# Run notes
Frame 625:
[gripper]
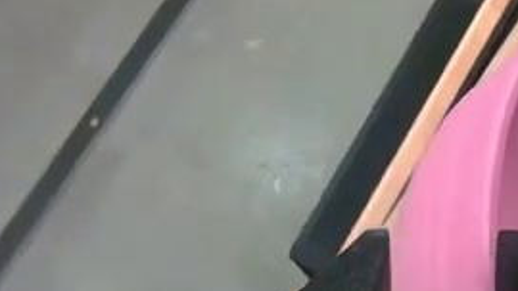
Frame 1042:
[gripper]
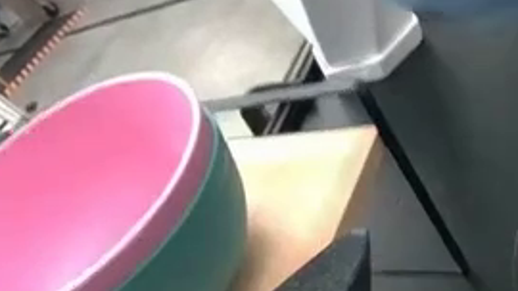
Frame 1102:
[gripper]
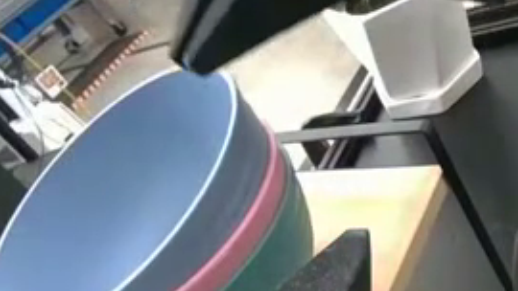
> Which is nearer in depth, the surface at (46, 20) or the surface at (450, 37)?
the surface at (450, 37)
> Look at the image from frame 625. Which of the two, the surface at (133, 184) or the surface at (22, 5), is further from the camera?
the surface at (22, 5)
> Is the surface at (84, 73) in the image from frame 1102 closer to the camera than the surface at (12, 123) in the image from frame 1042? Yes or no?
no
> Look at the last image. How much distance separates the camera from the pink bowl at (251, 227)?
0.9 ft
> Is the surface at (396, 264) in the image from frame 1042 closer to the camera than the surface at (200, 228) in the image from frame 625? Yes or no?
yes
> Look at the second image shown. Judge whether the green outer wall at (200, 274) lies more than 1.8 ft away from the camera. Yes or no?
no
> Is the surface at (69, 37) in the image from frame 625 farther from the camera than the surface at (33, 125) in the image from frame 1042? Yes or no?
yes
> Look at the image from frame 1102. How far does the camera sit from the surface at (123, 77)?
15.5 ft
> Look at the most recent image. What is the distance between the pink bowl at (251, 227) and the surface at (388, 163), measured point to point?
1.4 ft
